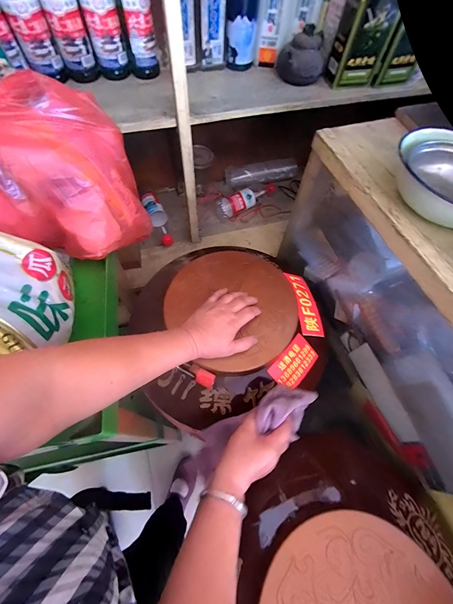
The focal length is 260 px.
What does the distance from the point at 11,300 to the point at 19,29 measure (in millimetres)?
525

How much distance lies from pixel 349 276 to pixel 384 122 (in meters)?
0.29

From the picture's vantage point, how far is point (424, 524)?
377 mm

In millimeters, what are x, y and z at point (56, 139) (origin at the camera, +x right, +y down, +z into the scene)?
(-250, -239, 384)

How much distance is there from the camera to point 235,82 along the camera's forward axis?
0.59 m

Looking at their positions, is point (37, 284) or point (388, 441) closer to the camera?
point (37, 284)

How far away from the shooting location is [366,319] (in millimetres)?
535

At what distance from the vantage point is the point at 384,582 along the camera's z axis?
11.75 inches

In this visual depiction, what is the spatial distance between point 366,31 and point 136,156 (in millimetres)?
568

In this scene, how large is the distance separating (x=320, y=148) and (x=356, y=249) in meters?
0.26

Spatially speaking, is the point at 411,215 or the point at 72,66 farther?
the point at 72,66

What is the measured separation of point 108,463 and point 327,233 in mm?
1106

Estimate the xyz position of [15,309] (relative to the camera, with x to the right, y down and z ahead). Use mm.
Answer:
(-227, 8, 282)

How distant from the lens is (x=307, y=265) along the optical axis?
0.62 m

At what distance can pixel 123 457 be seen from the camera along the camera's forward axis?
1.01 meters

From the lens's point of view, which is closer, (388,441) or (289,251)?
(388,441)

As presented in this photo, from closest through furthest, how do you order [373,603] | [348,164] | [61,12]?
1. [373,603]
2. [348,164]
3. [61,12]

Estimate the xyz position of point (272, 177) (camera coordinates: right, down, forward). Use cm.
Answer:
(16.0, -43.3, 91.1)

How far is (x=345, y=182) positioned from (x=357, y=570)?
508mm

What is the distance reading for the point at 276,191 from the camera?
0.92m

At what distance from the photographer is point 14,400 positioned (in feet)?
0.67

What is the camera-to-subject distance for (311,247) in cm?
61.8

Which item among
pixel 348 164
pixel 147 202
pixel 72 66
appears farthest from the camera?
pixel 147 202
